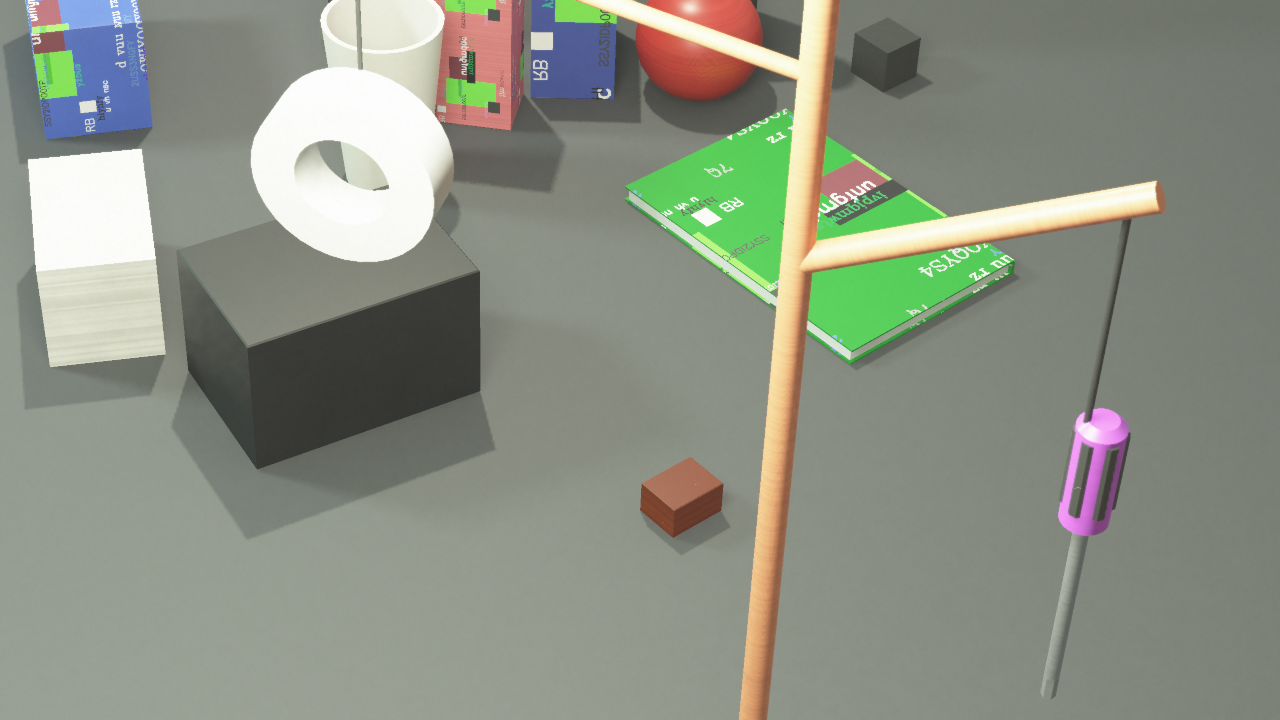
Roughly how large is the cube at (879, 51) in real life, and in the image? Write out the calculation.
Real span ≈ 4.3 cm
Edge pixels: (855, 36), (915, 73)
Span in pixels = √((915 - 855)² + (73 - 36)²) = 70 px
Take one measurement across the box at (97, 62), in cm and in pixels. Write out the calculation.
Real span ≈ 6.1 cm
Edge pixels: (35, 70), (145, 57)
Span in pixels = √((145 - 35)² + (70 - 57)²) = 111 px
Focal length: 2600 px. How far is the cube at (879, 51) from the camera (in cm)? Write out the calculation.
Distance from the camera = focal length × real span / span in pixels = 2600 × 4.3 / 70 = 159.7 cm
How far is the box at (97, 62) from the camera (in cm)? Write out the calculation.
Distance from the camera = focal length × real span / span in pixels = 2600 × 6.1 / 111 = 142.9 cm
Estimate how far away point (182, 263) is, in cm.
127.4
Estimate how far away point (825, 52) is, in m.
0.747
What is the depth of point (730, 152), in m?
1.474
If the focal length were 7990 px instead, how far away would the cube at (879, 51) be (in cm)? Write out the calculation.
Distance from the camera = focal length × real span / span in pixels = 7990 × 4.3 / 70 = 490.8 cm
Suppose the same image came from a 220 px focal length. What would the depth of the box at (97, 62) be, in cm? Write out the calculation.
Distance from the camera = focal length × real span / span in pixels = 220 × 6.1 / 111 = 12.1 cm
